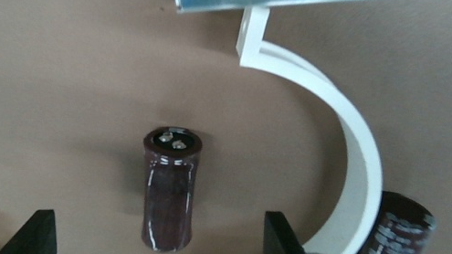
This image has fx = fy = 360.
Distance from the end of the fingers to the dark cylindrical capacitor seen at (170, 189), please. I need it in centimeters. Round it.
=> 2 cm
